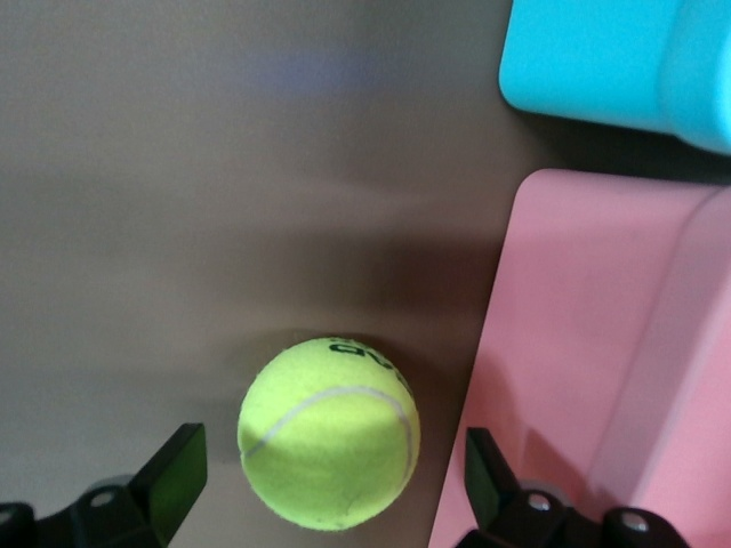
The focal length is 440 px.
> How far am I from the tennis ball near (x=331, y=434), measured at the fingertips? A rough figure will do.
3 centimetres
